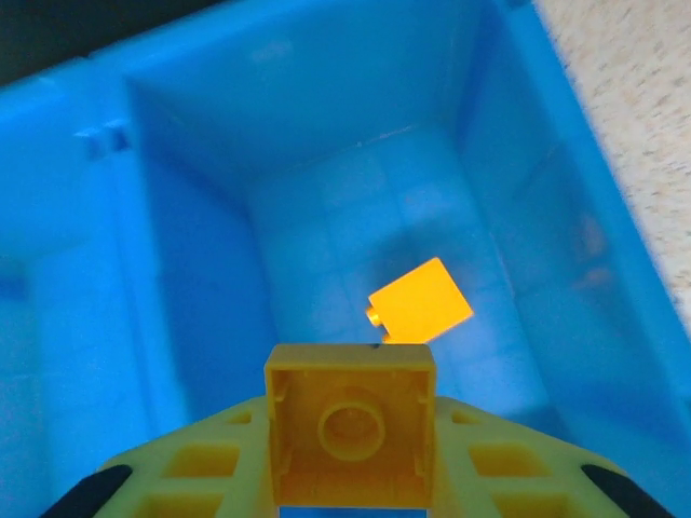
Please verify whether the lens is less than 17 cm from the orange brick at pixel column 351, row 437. yes
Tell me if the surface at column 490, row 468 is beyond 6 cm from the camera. yes
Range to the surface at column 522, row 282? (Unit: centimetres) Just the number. 20.0
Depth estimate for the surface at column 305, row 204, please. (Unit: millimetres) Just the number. 249
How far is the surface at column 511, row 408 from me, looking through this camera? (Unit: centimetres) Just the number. 21.2
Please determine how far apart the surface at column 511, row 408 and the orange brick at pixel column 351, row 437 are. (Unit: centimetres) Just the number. 15.6
